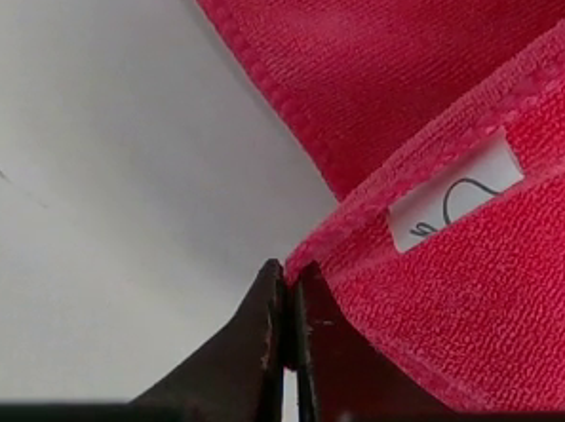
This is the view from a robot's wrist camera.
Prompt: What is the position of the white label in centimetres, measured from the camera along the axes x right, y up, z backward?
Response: 3.4, 0.3, -13.4

